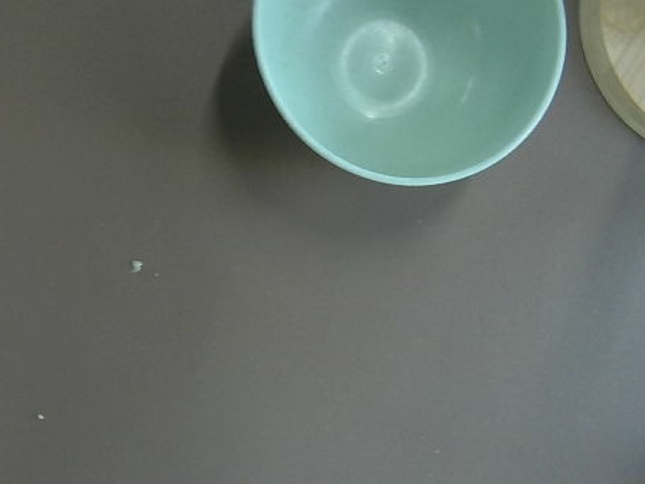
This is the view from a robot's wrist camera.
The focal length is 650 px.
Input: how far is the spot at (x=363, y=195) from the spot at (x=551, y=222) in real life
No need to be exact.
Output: Around 0.10 m.
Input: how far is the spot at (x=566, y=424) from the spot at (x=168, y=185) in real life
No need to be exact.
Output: Around 0.23 m.
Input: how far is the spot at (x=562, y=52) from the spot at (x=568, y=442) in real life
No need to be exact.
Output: Around 0.19 m.
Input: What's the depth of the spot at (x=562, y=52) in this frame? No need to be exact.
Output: The spot at (x=562, y=52) sits about 0.28 m away.
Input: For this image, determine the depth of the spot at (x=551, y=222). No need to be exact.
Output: It's 0.34 m away.
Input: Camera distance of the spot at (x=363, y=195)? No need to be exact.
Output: Estimated at 0.33 m.
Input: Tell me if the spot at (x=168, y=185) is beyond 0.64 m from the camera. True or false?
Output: False.
